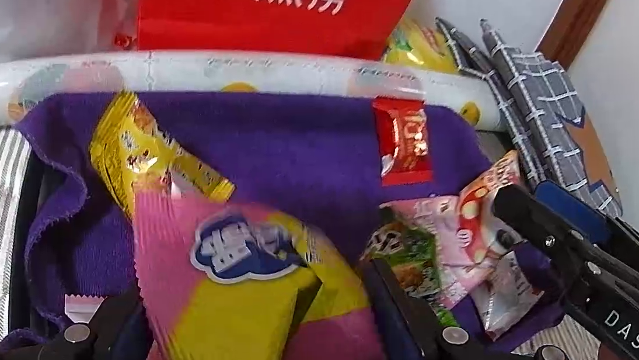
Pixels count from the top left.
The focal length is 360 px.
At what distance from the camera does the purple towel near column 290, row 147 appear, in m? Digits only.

0.254

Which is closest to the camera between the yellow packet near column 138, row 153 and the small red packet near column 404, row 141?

yellow packet

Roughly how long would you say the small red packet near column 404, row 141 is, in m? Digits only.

0.069

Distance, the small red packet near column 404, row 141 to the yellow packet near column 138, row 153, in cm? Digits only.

19.3

